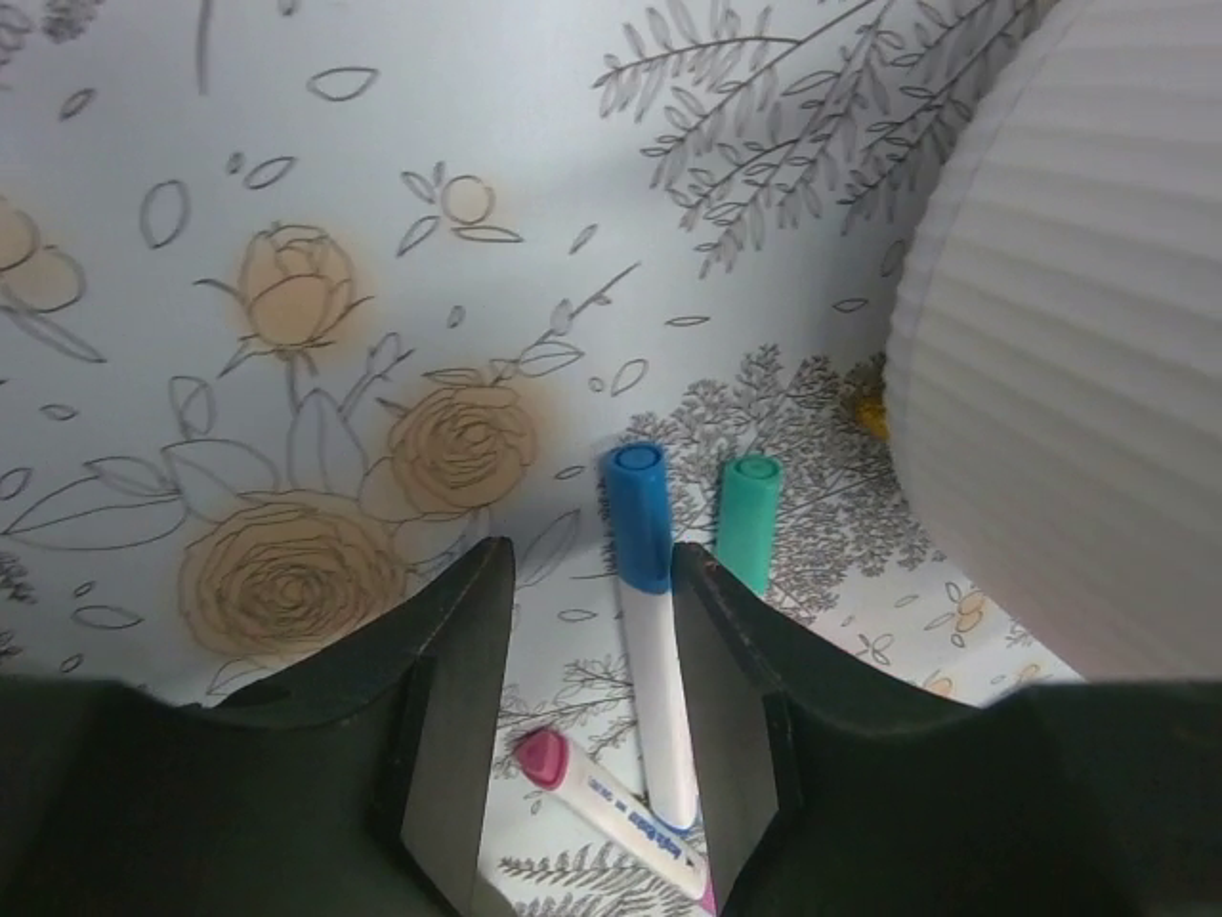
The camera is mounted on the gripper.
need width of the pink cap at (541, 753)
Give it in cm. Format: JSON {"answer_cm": 1.2}
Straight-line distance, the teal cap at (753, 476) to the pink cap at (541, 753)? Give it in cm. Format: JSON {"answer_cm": 8.2}
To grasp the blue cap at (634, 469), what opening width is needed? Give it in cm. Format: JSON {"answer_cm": 1.2}
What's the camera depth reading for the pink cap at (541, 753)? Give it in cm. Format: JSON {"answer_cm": 17.5}
